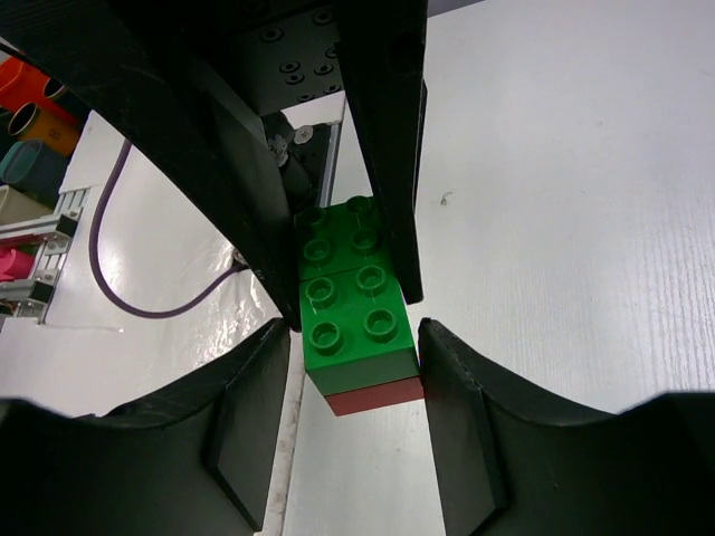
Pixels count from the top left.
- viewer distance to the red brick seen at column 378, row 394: 13.8 centimetres.
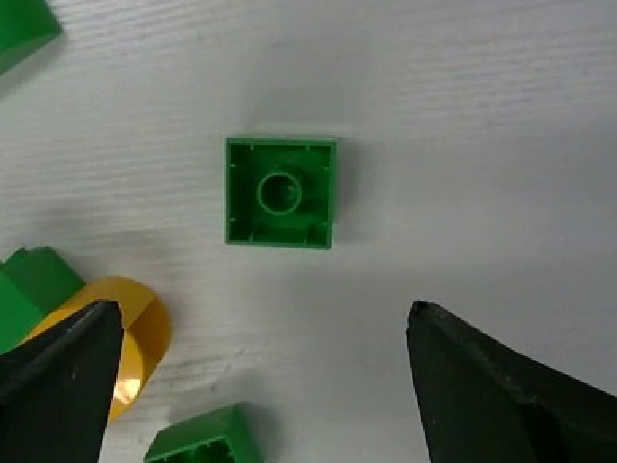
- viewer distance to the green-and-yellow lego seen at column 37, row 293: 18.9 centimetres.
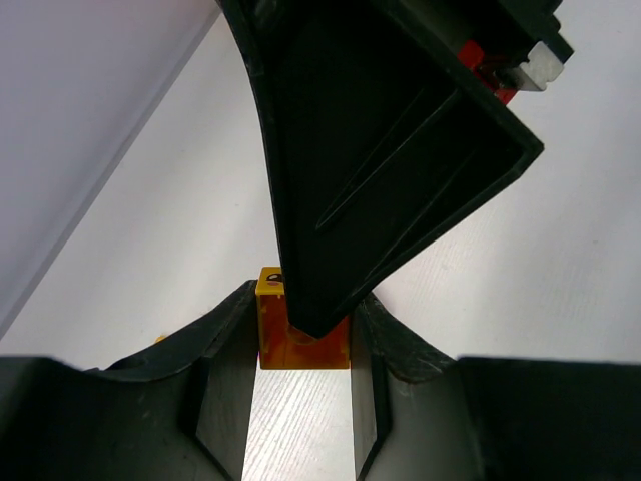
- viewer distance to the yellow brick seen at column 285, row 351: 13.3 centimetres.
